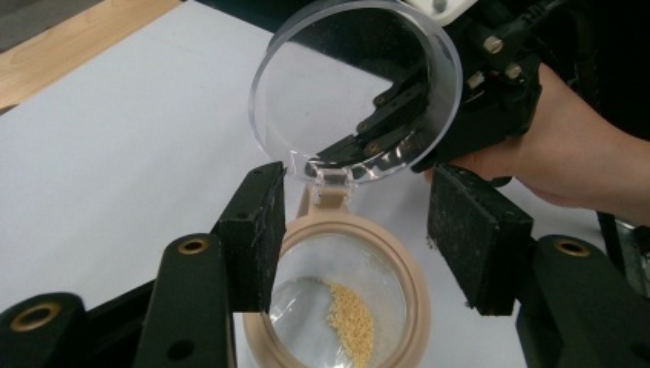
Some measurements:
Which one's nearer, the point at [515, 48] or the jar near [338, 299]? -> point at [515, 48]
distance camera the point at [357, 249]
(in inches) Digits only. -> 6.4
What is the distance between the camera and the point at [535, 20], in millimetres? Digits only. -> 142
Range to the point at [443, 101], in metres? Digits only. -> 0.130
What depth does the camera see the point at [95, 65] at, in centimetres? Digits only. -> 31.1
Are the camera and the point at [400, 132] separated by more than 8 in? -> no
